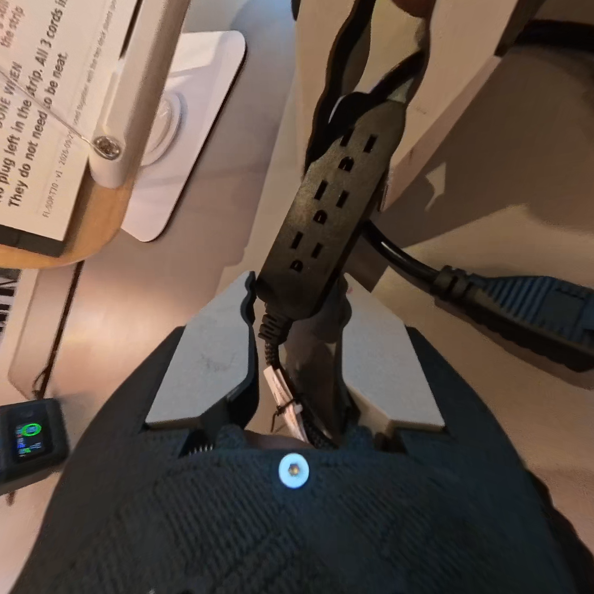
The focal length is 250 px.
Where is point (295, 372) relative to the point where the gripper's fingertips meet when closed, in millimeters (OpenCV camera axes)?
(-1, 66, 16)

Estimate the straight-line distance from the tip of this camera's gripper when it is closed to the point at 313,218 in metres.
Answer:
0.035

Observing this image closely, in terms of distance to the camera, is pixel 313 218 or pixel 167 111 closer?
pixel 313 218

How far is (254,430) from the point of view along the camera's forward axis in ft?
0.574

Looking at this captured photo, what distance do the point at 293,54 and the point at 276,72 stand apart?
0.019 m

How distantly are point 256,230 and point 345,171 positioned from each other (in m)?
0.095

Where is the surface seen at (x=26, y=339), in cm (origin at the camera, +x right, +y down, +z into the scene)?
(-38.0, 5.9, 35.0)

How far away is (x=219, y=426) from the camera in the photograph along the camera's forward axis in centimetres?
6.6

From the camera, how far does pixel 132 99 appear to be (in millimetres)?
137

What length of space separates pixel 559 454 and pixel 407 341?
96 mm

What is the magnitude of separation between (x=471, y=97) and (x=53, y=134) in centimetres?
19.9

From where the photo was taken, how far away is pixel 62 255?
144 millimetres

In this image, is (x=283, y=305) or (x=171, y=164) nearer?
(x=283, y=305)

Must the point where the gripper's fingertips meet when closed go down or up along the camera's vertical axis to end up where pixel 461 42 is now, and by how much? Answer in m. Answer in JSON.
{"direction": "up", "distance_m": 0.073}

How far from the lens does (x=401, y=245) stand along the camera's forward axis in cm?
15.1

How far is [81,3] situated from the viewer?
0.134 metres

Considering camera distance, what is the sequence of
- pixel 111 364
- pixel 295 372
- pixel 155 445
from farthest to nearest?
1. pixel 111 364
2. pixel 295 372
3. pixel 155 445

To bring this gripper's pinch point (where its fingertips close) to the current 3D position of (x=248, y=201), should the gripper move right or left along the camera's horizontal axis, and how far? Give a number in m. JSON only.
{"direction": "left", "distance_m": 0.040}

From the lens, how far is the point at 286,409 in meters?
0.146

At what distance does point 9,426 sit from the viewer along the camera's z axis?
0.244 metres

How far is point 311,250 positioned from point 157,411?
9.8cm

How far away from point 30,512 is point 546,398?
0.486m

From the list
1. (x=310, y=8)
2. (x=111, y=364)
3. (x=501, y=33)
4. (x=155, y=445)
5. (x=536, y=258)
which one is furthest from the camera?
(x=111, y=364)

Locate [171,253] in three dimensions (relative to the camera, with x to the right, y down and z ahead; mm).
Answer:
(-121, -42, 242)

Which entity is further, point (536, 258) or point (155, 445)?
point (536, 258)

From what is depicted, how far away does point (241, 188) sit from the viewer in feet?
0.706

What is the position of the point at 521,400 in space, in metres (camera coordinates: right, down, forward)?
(0.105, 0.049, 0.117)
